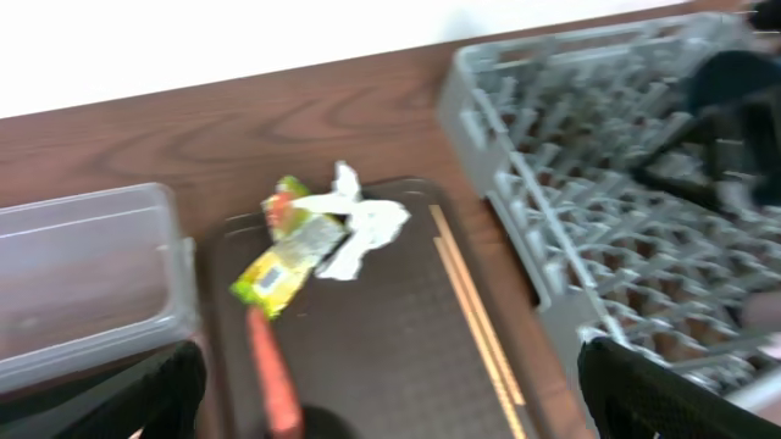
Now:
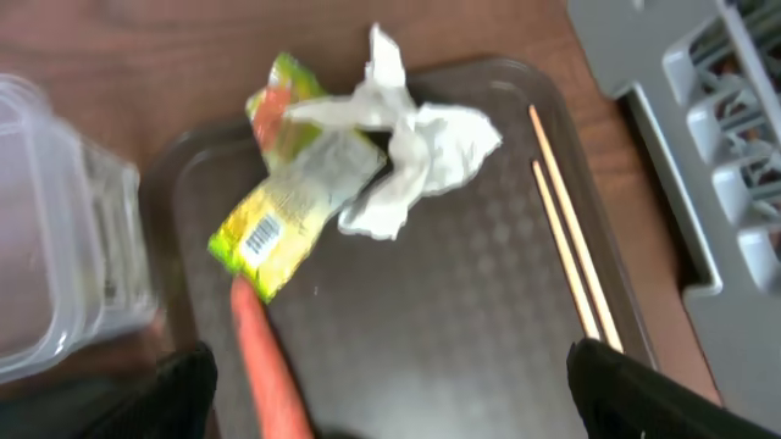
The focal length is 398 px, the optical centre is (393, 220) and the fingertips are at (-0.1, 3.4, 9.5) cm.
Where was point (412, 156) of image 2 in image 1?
[362, 229]
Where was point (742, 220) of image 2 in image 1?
[545, 257]
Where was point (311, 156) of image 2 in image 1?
[302, 231]
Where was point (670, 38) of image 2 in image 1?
[494, 165]
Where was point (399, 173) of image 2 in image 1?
[354, 239]
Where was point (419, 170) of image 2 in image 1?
[365, 234]
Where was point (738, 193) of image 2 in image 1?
[541, 242]
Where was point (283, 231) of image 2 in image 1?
[284, 275]
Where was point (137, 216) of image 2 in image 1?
[193, 267]
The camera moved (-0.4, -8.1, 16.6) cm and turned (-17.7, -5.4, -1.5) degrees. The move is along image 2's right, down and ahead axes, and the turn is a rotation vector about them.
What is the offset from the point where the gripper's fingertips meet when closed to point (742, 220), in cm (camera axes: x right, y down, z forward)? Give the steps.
In image 1: (545, 257)
Lens distortion: small
Corrected for the turn = (545, 257) rotated by (17.7, 5.4, 1.5) degrees = (594, 136)
Disparity in x = 594 - 742 = -148 px
Pixels from centre = 594 - 393 = 201 px
Depth = (focal length * move right - pixels from centre * move ahead) / disparity = (398 * (-0.4) - 201 * 16.6) / (-148) = (-159.2 - 3336.6) / (-148) = -3495.8 / (-148) = 23.6 cm
Right of the camera ~ 21.0 cm
Down from the camera ~ 0.0 cm
From the fingertips = (right, down, depth) - fingertips = (21.0, 0.0, 23.6) - (-0.1, 3.4, 9.5) = (21.1, -3.4, 14.1) cm
Would the fingertips close on that exact spot? no
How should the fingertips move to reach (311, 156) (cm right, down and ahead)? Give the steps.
In image 1: (302, 231)
Lens distortion: small
Corrected for the turn = (302, 231) rotated by (17.7, 5.4, 1.5) degrees = (340, 104)
Disparity in y = 104 - 156 = -52 px
Pixels from centre = 104 - 220 = -116 px
Depth = (focal length * move down - pixels from centre * move ahead) / disparity = (398 * (-8.1) - (-116) * 16.6) / (-52) = (-3223.8 - (-1925.6)) / (-52) = -1298.2 / (-52) = 25.0 cm
Right of the camera = (x - centre x) * depth / focal length = (311 - 393) * 25.0 / 398 = -5.2 cm
Down from the camera = (y - centre y) * depth / focal length = (156 - 220) * 25.0 / 398 = -4.0 cm
From the fingertips = (right, down, depth) - fingertips = (-5.2, -4.0, 25.0) - (-0.1, 3.4, 9.5) = (-5.1, -7.4, 15.5) cm
Would the fingertips close on that exact spot? no
